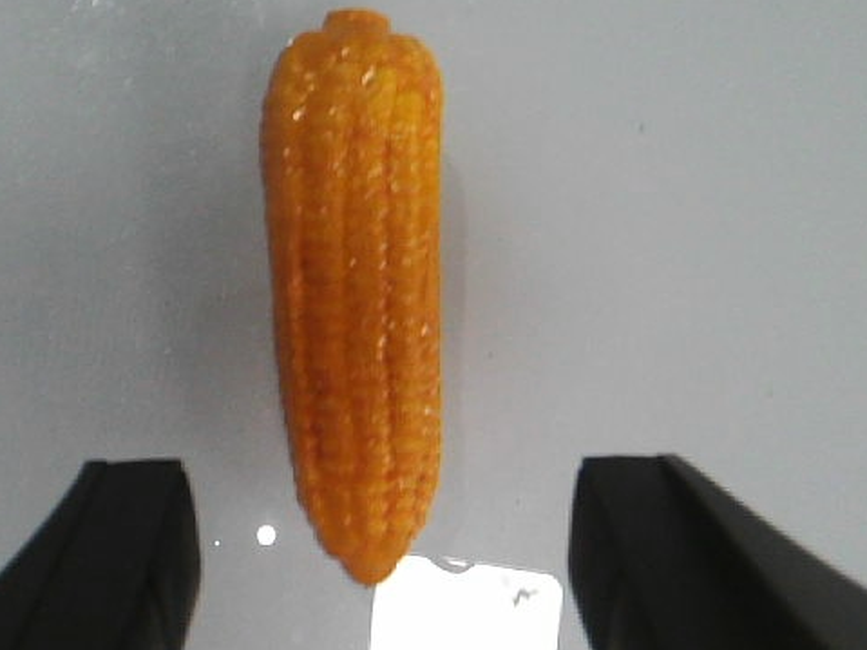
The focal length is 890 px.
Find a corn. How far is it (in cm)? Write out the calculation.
Pixel: (353, 104)
Edges: (351, 9), (351, 573)
Span in pixels = 573 - 9 = 564 px
Actual span: about 13.7 cm
Depth = focal length * actual span / span in pixels = 890 * 13.7 / 564 = 21.6 cm
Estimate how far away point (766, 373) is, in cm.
25.1
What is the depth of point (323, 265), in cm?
20.7
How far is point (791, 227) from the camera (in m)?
0.254
